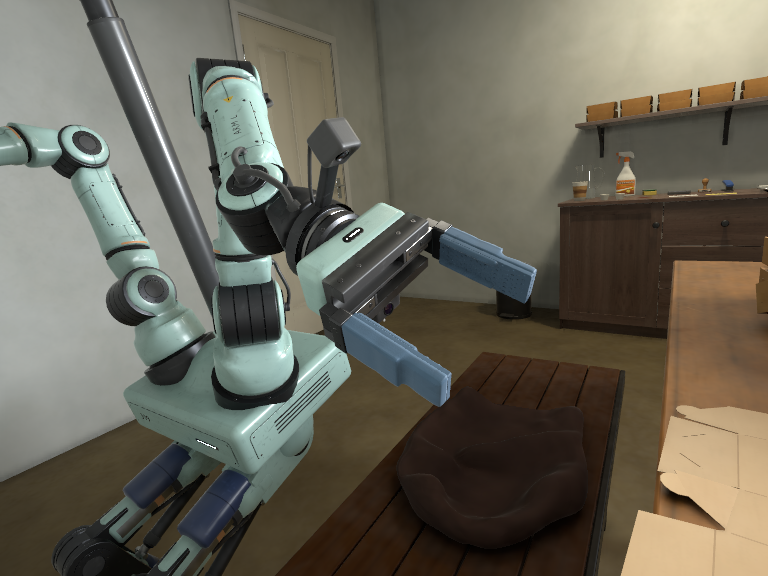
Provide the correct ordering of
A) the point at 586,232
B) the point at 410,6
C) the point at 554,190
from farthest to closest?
the point at 410,6 → the point at 554,190 → the point at 586,232

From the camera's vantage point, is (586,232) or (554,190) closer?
(586,232)

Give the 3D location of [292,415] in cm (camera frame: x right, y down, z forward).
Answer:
(-16.7, 23.2, 78.2)

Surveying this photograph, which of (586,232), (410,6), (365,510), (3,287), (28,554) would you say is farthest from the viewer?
(410,6)

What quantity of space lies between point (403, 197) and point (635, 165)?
1.721 meters

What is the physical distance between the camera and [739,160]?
242.0 cm

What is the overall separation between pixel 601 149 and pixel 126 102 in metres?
2.818

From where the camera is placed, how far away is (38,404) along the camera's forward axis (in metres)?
1.739

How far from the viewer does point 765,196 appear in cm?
205.0

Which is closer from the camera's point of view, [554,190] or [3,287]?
[3,287]

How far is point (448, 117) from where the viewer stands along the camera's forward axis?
329.6cm

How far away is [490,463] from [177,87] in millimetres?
2251

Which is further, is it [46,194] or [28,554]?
[46,194]

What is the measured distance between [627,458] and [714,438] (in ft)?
4.406

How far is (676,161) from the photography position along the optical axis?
2.579m

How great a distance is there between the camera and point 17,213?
1649 mm

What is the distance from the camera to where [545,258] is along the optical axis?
313.8 cm

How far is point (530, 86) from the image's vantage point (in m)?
2.927

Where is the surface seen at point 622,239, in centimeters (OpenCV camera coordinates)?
(135.9, -27.6, 244.4)

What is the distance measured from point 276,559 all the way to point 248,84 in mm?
1219

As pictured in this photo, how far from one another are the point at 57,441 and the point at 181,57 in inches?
73.45

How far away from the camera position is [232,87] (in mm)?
476

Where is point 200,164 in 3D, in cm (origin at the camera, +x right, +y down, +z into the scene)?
(-96.9, -65.2, 226.5)
